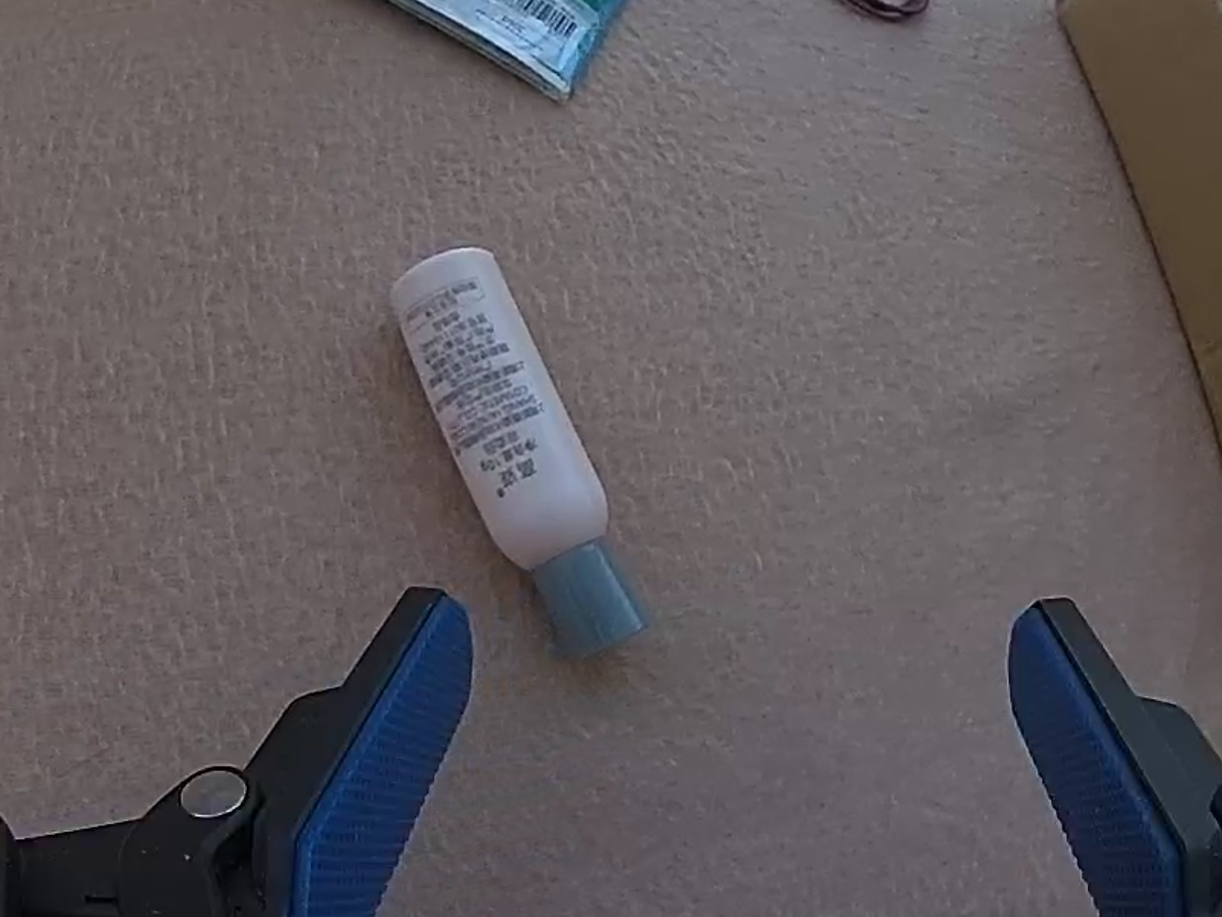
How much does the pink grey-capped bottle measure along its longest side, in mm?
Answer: 72 mm
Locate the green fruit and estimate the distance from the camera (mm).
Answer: can't see any green fruit
